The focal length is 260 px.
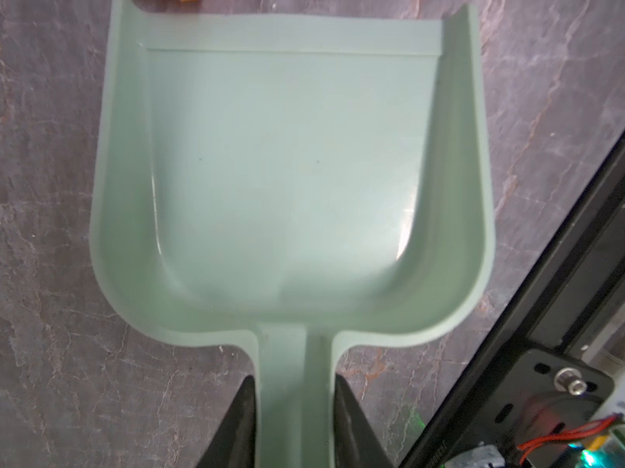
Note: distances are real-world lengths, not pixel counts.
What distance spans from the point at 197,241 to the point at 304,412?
78 mm

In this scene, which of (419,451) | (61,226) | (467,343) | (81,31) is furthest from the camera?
(419,451)

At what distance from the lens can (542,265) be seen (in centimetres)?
15.7

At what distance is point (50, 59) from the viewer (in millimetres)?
111

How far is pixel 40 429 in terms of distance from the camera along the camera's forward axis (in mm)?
163

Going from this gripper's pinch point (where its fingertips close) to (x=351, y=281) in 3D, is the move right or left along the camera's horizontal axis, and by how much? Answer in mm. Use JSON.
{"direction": "right", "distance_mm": 25}

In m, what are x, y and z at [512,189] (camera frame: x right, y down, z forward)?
(0.103, -0.021, 0.144)

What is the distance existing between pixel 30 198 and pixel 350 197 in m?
0.16

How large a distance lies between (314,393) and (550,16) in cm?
17.7

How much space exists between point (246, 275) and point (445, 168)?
100 mm

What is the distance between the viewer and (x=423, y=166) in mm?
129

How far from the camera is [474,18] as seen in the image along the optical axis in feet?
0.39

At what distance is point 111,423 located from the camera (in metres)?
0.17

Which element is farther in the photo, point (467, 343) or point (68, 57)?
point (467, 343)

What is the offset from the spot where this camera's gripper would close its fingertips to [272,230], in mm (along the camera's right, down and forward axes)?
(-11, -54, 27)

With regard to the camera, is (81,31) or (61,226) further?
(61,226)

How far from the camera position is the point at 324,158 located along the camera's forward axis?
0.12 meters

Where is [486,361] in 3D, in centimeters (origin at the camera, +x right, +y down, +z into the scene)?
(10.8, 7.5, 17.1)

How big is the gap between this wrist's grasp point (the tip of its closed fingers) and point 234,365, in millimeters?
83

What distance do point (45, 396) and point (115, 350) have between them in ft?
0.20

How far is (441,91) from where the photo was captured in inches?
4.97

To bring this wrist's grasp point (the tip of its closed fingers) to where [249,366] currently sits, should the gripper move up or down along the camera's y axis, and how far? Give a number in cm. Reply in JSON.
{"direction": "down", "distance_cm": 2.6}

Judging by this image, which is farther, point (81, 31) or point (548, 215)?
point (548, 215)

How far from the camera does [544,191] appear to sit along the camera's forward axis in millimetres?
146

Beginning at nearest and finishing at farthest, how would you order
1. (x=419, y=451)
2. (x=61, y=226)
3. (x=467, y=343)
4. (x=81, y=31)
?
(x=81, y=31) < (x=61, y=226) < (x=467, y=343) < (x=419, y=451)

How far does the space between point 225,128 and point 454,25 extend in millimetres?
110

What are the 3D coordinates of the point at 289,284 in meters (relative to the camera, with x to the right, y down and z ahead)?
(-0.011, 0.022, 0.120)
